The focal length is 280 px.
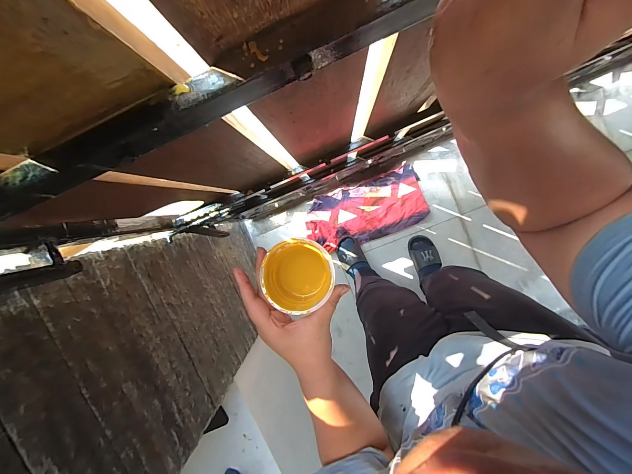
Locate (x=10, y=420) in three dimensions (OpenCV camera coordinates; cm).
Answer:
(-37.7, 22.6, 34.2)

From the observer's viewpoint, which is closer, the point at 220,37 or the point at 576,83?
the point at 220,37

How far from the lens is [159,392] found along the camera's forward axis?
55.8 cm

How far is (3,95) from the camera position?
0.528ft

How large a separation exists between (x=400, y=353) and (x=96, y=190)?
65.1cm

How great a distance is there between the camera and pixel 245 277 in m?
0.33

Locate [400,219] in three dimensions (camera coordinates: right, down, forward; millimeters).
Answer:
(393, -81, 1297)

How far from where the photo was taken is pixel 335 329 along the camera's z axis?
4.604 feet

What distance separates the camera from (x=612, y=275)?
0.21m

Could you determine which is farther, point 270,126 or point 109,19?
point 270,126

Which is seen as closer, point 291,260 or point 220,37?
point 220,37

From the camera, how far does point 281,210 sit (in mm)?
1378

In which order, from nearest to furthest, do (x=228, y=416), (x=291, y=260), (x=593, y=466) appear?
1. (x=593, y=466)
2. (x=291, y=260)
3. (x=228, y=416)

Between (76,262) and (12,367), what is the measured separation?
0.15 metres

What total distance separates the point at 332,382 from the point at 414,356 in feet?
0.93

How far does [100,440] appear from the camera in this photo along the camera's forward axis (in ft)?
1.40

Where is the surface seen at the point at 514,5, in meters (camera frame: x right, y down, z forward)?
(0.061, -0.071, 0.085)

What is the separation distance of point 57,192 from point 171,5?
21.1 cm

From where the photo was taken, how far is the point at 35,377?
38.0cm

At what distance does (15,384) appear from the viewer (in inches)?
14.06

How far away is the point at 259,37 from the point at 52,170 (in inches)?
7.68

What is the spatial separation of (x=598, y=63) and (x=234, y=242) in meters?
1.61

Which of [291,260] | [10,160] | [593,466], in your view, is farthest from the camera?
[291,260]
